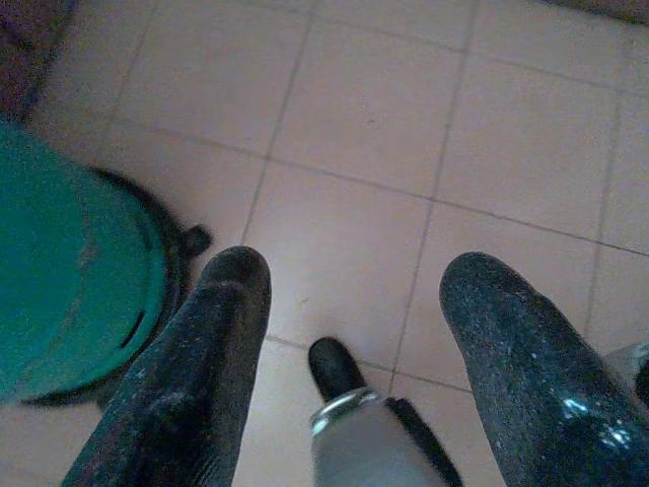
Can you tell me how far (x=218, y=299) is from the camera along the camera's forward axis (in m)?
0.073

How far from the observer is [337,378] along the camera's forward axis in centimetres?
61.9

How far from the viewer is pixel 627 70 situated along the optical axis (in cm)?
73.2

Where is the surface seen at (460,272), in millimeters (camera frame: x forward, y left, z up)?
(95, -31, -7)

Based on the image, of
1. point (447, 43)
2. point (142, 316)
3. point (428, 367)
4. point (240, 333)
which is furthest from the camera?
point (447, 43)

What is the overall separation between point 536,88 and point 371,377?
57.7 cm

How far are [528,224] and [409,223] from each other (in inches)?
7.88

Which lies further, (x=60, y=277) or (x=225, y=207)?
(x=225, y=207)

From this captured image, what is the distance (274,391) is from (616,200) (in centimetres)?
64.6

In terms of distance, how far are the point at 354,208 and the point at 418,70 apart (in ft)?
0.914

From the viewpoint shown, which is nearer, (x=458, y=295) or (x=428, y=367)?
(x=458, y=295)

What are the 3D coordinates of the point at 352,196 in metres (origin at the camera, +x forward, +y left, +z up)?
(0.682, -0.042, 0.074)

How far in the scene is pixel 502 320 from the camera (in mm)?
74

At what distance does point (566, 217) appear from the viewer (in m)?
0.679

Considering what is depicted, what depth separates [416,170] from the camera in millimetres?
691

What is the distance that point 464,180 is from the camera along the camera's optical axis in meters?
0.689

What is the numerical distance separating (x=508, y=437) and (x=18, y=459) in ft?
2.585

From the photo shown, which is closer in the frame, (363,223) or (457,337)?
(457,337)

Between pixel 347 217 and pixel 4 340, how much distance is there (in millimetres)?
479

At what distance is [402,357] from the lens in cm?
64.6

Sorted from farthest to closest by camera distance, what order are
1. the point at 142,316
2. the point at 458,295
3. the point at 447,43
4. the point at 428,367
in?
the point at 447,43 > the point at 428,367 > the point at 142,316 > the point at 458,295

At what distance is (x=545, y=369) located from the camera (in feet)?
0.203

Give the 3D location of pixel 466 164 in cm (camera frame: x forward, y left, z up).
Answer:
(69.4, -23.7, 12.8)
